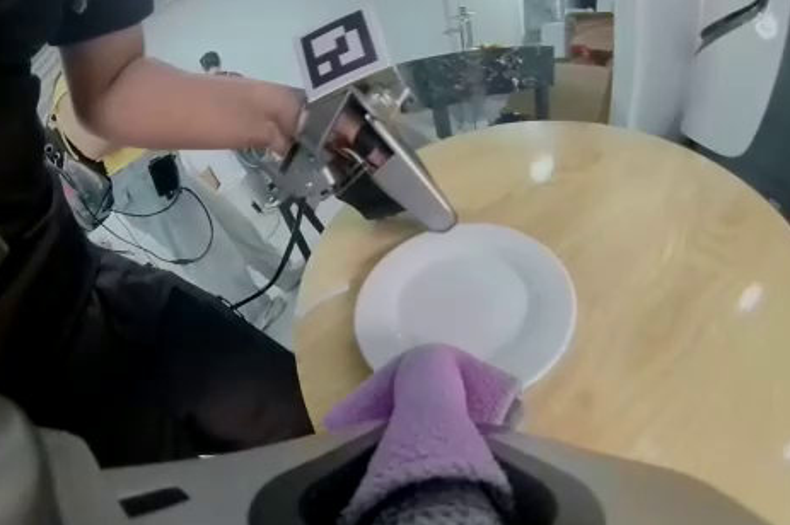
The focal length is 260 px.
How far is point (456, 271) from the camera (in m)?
0.201
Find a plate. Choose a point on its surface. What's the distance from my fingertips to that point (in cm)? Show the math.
Where the fingertips would meet: pixel (410, 415), depth ≈ 10.7 cm
Plate: pixel (463, 297), depth ≈ 18.7 cm
Ahead = object depth - fingertip depth = 18.7 - 10.7 = 8.0 cm
Right of the fingertips ≈ 3.4 cm
Down from the fingertips ≈ -5.1 cm
Total distance = √(ahead² + right² + down²) = √(8.0² + 3.4² + (-5.1)²) = 10.1 cm
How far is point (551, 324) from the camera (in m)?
0.153
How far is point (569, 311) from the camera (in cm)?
15.3
